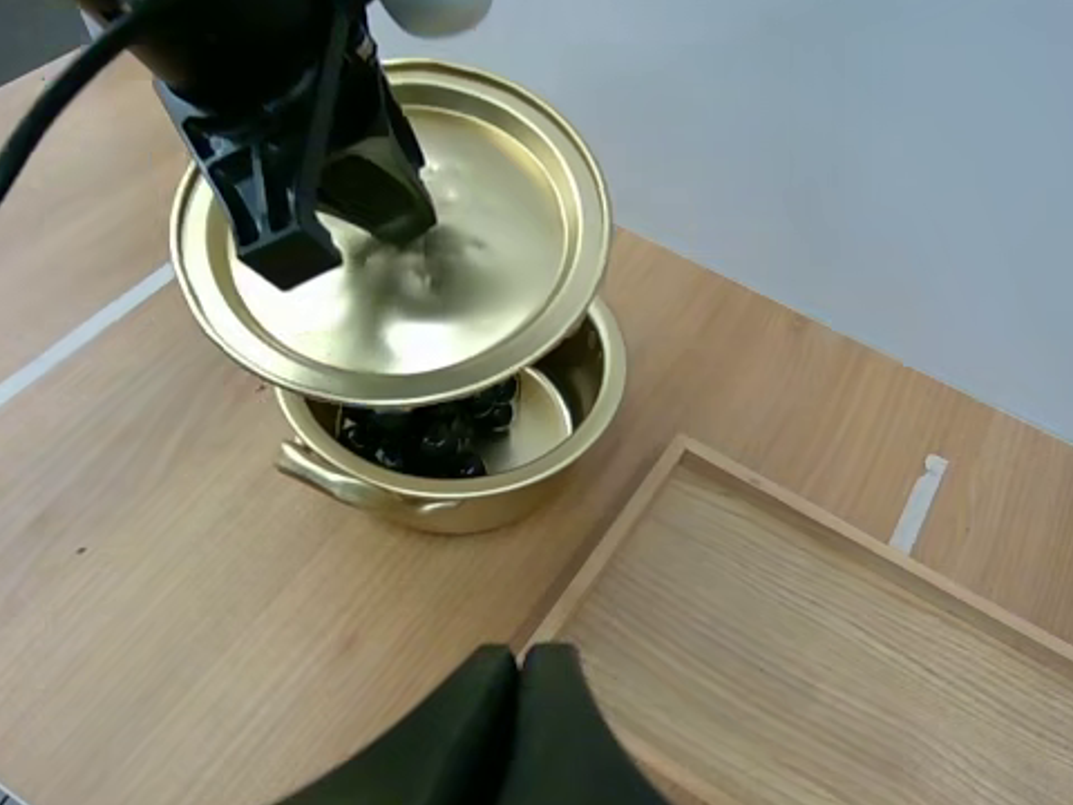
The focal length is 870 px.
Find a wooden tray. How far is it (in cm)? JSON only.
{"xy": [901, 750], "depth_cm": 39.1}
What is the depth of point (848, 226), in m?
0.49
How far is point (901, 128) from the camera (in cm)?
43.6
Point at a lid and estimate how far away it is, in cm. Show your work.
Position in the image: (416, 325)
Endpoints: (217, 342), (581, 146)
Span in pixels = √((581 − 217)² + (342 − 146)²) = 413 px
Physical span ≈ 16.8 cm
Depth = focal length × physical span ÷ span in pixels = 870 × 16.8 ÷ 413 = 35.4 cm
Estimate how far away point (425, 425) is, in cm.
39.6
